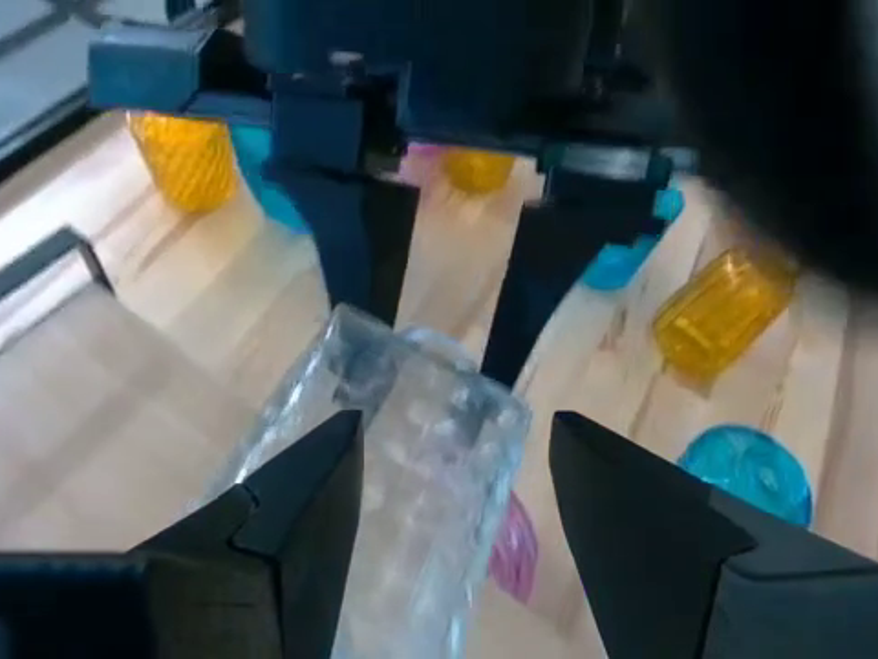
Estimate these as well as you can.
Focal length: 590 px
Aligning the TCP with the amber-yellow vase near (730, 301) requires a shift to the right.
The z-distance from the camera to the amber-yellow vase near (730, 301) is 39.4 cm.
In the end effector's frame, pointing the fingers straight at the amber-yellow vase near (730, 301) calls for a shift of 20.2 cm right and 5.8 cm down.
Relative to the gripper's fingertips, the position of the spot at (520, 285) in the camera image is higher.
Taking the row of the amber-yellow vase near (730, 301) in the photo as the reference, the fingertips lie below it.
